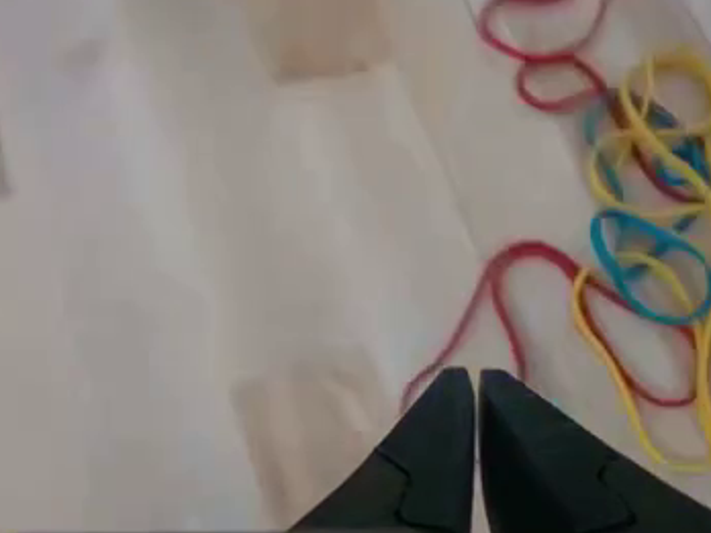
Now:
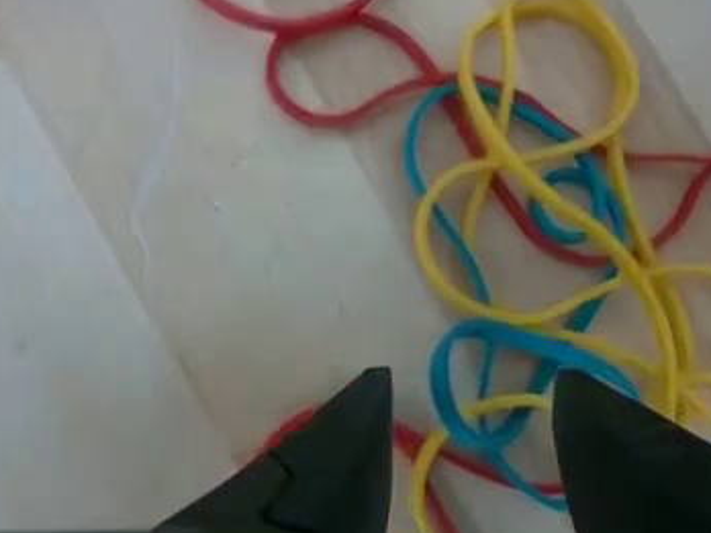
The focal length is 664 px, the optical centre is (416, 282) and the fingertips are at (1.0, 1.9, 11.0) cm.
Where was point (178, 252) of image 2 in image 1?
[467, 163]
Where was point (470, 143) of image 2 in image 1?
[621, 124]
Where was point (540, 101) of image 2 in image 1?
[666, 108]
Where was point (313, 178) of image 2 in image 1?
[536, 133]
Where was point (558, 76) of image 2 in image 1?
[678, 97]
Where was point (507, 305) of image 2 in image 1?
[634, 204]
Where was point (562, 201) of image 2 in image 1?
[674, 159]
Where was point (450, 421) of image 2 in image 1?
[597, 256]
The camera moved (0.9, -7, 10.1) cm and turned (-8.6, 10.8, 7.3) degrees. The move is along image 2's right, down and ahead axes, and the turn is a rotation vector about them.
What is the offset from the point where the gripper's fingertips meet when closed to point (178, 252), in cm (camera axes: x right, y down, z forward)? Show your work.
Same point in image 1: (467, 163)
Lens distortion: small
With the camera's turn undone = (467, 163) rotated by (8.6, -10.8, -7.3) degrees = (318, 58)
Parallax in y = 58 − 252 = -194 px
Pixels from centre = 58 − 282 = -224 px
Depth = (focal length × move down − pixels from centre × move ahead) / parallax = (664 × (-7) − (-224) × 10.1) / (-194) = (-4648 − (-2262.4)) / (-194) = -2385.6 / (-194) = 12.3 cm
Right of the camera = (x − centre x) × depth / focal length = (178 − 416) × 12.3 / 664 = -4.4 cm
Down from the camera = (y − centre y) × depth / focal length = (252 − 282) × 12.3 / 664 = -0.6 cm
Offset = (right, down, depth) − fingertips = (-4.4, -0.6, 12.3) − (1.0, 1.9, 11.0) = (-5.4, -2.5, 1.3) cm
Between the fingers? no
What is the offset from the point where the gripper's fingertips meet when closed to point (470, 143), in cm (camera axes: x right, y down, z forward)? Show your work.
Same point in image 1: (621, 124)
Lens distortion: small
With the camera's turn undone = (621, 124) rotated by (8.6, -10.8, -7.3) degrees = (469, 4)
Parallax in y = 4 − 143 = -139 px
Pixels from centre = 4 − 282 = -278 px
Depth = (focal length × move down − pixels from centre × move ahead) / parallax = (664 × (-7) − (-278) × 10.1) / (-139) = (-4648 − (-2807.8)) / (-139) = -1840.2 / (-139) = 13.2 cm
Right of the camera = (x − centre x) × depth / focal length = (470 − 416) × 13.2 / 664 = 1.1 cm
Down from the camera = (y − centre y) × depth / focal length = (143 − 282) × 13.2 / 664 = -2.8 cm
Offset = (right, down, depth) − fingertips = (1.1, -2.8, 13.2) − (1.0, 1.9, 11.0) = (0.1, -4.7, 2.2) cm
Between the fingers? no
